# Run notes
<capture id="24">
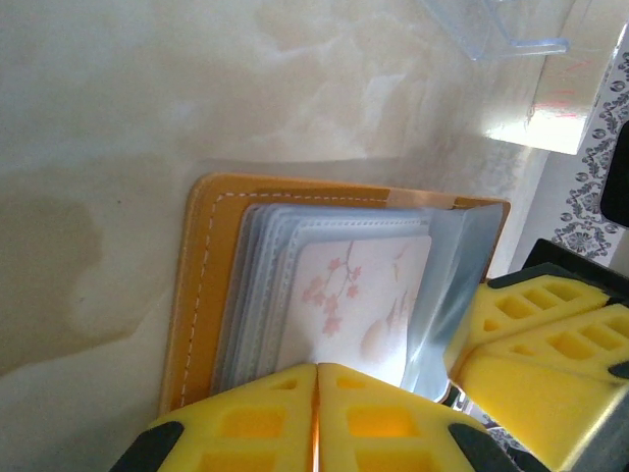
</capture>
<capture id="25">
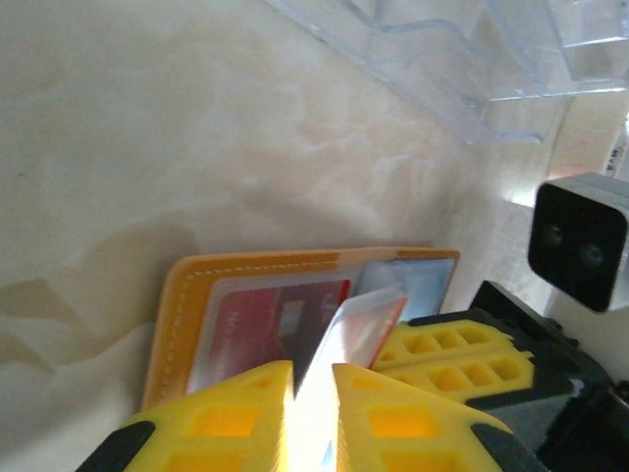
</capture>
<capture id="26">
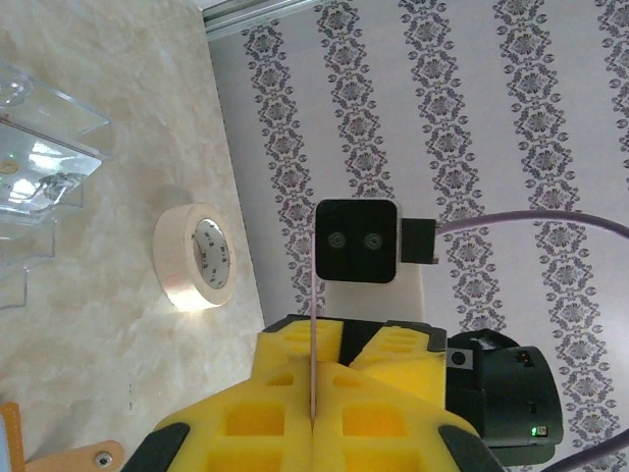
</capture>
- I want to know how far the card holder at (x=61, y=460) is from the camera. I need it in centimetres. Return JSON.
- {"value_cm": 24.3}
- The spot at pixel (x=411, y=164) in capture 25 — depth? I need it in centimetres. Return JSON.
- {"value_cm": 15.6}
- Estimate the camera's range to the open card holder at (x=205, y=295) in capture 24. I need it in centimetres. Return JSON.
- {"value_cm": 7.1}
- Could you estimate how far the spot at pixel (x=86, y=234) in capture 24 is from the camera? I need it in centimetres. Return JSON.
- {"value_cm": 5.2}
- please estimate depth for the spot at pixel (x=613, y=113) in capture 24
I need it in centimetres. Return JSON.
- {"value_cm": 51.8}
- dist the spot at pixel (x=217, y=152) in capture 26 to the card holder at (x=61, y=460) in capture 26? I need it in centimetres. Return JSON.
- {"value_cm": 43.7}
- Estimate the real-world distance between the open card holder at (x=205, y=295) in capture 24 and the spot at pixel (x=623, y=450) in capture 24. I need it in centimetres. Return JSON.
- {"value_cm": 13.8}
